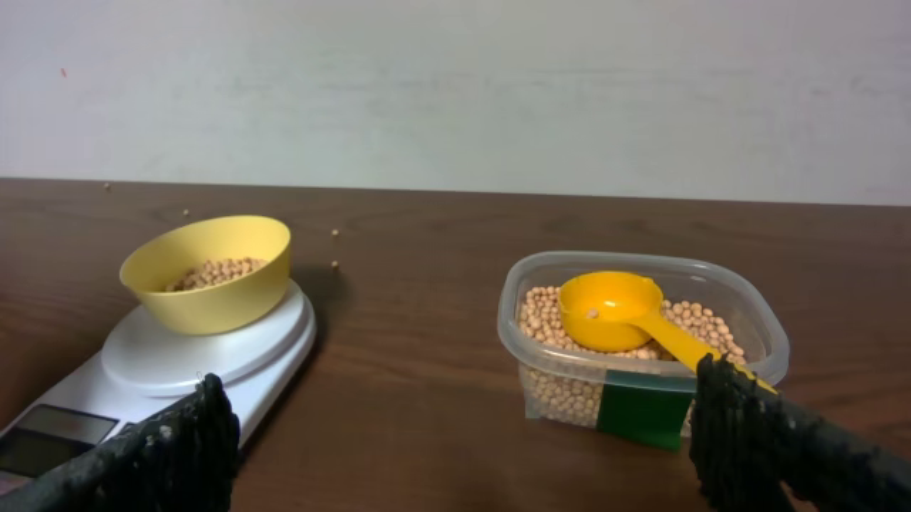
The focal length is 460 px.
How far in front of the tool tip does the yellow scoop at <602, 306> sit along the tool axis, ignoring sideways offset?
=> 20.0 cm
Work out how far left or right the scale at <150, 364> is from the claw.
=> 20.1 cm to the left
tool tip to the scoop handle at <688, 349>, distance please
=> 19.2 cm
Need depth of the bowl at <214, 310> from the camera.
=> 30.3 cm
How far is the scale at <150, 364> beyond where the jaws currently end, along the gripper axis?
=> 17.2 cm
For alignment with the yellow scoop at <602, 306>, what lateral step should the arm take?
=> 10.2 cm to the right
State whether the bowl at <214, 310> appears left or right of the gripper.
=> left
